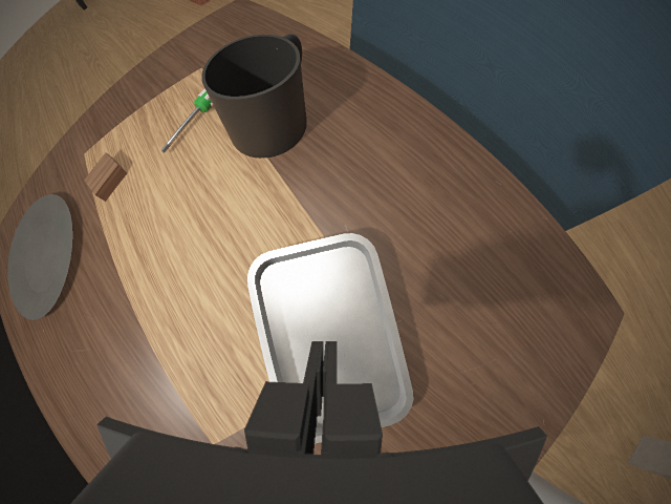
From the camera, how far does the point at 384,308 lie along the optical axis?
0.777 feet

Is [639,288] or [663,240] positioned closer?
[639,288]

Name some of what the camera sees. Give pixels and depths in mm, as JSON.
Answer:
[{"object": "block", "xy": [105, 176], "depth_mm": 264}, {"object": "plate", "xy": [40, 256], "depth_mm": 260}, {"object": "screwdriver", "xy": [201, 107], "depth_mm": 290}, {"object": "tray", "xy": [330, 309], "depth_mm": 256}, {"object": "mug", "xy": [265, 111], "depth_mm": 223}]

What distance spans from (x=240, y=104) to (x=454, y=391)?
307 millimetres

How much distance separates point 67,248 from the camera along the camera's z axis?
0.833ft

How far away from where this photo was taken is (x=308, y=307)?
0.256 meters

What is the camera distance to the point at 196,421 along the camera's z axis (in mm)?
232

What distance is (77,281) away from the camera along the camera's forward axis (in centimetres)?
25.9

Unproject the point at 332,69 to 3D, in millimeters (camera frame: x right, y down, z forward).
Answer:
(-3, -223, 323)

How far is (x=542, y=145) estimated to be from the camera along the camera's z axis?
519 millimetres

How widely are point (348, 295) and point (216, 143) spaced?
0.213 m

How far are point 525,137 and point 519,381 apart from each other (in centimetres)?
54.0

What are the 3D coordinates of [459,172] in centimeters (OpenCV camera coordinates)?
(13.1, -8.4, 29.3)

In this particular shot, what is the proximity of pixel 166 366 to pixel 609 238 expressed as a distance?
62.56 inches

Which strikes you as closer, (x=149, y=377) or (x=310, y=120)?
(x=149, y=377)

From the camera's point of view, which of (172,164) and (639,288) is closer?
(172,164)

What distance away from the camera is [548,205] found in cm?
62.1

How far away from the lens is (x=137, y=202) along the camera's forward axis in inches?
11.01
